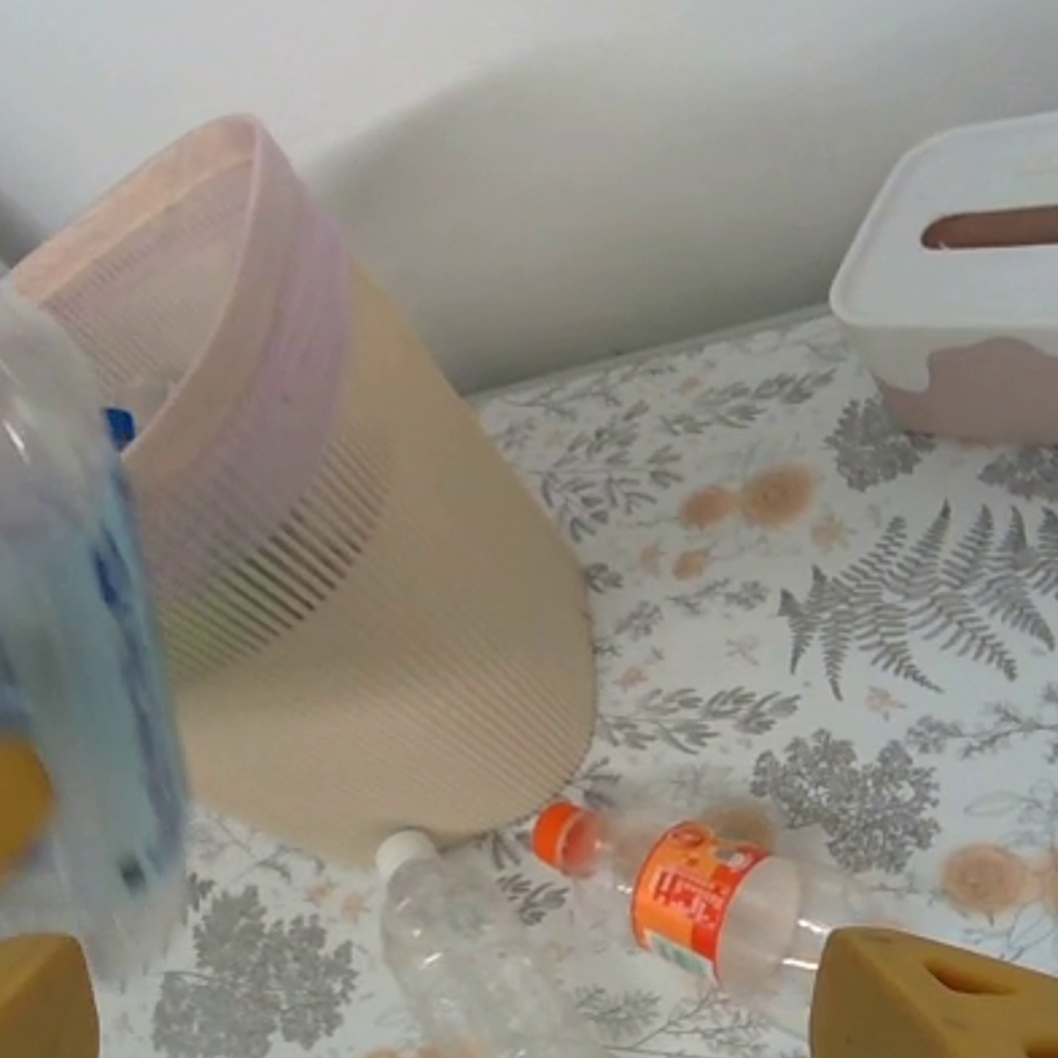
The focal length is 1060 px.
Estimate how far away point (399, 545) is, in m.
0.432
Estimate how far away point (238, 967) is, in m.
0.615
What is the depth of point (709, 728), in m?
0.515
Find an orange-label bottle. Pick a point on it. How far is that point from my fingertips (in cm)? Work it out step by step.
Where the fingertips would meet: pixel (453, 987), depth ≈ 9.4 cm
Orange-label bottle: pixel (693, 873), depth ≈ 41.4 cm
Forward = object depth − fingertip depth = 41.4 − 9.4 = 32.0 cm
Right of the fingertips ≈ 9.6 cm
Down from the fingertips ≈ 7.3 cm
Straight-line distance = √(forward² + right² + down²) = √(32.0² + 9.6² + 7.3²) = 34.2 cm
